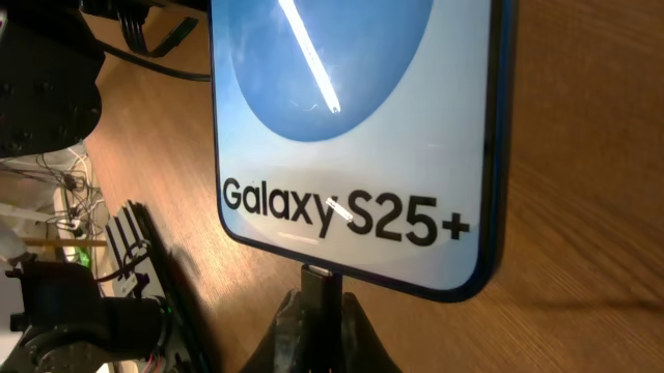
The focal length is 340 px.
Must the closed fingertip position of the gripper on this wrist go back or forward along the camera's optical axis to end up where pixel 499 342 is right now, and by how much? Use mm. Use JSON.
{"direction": "forward", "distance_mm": 160}

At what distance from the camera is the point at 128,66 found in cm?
67.7

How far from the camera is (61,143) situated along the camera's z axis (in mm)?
176

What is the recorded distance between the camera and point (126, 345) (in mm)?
320

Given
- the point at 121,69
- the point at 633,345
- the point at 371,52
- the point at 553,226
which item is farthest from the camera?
the point at 121,69

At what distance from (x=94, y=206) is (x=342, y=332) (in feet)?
8.408

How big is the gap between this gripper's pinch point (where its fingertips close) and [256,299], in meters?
0.293

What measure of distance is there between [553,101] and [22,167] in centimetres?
283.0

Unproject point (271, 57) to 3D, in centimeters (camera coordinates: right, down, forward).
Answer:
(-1.4, -3.0, 7.9)

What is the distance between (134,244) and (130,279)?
4.8cm

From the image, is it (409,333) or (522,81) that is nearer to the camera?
(409,333)

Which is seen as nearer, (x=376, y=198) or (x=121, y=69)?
(x=376, y=198)

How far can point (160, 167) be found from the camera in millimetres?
516

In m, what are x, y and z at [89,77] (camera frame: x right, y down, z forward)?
(-0.119, -0.054, 0.166)

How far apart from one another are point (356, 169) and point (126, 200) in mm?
564

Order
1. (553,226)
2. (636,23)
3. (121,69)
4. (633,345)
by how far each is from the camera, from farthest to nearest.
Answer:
(121,69) → (636,23) → (553,226) → (633,345)

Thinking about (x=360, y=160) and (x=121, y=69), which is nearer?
(x=360, y=160)

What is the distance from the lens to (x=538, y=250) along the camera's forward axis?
0.862ft

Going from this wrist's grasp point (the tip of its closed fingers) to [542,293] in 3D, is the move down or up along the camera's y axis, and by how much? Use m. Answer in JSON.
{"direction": "down", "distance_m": 0.047}

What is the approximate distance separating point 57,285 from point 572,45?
19.65 inches

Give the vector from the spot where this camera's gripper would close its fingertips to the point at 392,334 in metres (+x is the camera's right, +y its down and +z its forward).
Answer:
(0.055, 0.094, 0.196)

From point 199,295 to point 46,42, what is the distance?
12.57 inches

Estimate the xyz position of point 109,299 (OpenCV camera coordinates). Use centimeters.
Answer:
(-22.1, 11.5, 33.6)

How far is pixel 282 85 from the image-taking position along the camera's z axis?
78 millimetres

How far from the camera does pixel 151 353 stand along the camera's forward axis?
35.2 cm

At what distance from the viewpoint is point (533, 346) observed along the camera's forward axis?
0.245 metres

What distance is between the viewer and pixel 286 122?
7.7cm
